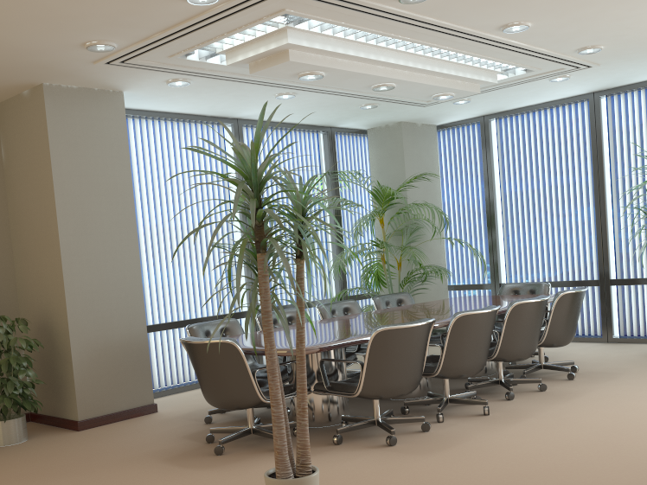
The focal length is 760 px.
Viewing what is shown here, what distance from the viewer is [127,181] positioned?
23.6ft

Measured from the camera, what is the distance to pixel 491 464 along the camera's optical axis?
4.63m

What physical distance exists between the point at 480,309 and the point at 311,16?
2.49m

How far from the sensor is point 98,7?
16.1 ft

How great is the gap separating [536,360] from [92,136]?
4818 millimetres

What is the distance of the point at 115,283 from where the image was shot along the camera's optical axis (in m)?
7.01

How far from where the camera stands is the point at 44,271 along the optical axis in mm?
6871

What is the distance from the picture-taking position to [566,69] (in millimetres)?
7892

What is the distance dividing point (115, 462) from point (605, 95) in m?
7.07

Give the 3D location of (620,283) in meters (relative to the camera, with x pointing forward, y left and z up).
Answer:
(9.22, -3.58, -0.50)

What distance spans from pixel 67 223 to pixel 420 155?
536 cm

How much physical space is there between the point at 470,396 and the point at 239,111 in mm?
4193

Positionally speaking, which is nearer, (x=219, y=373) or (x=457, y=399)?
(x=219, y=373)

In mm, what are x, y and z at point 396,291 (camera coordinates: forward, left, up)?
(10477, -1004, -682)

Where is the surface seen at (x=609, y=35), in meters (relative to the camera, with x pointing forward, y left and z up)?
(6.72, -2.44, 1.76)

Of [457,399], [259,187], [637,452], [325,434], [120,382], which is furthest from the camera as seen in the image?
[120,382]

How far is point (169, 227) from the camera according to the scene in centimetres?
845

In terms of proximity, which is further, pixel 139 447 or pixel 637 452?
pixel 139 447

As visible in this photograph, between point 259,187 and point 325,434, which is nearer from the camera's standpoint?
point 259,187

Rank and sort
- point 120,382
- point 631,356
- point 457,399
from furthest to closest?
point 631,356, point 120,382, point 457,399

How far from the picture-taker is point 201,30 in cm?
554

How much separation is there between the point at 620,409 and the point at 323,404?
7.56 ft

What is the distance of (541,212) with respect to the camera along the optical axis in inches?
394
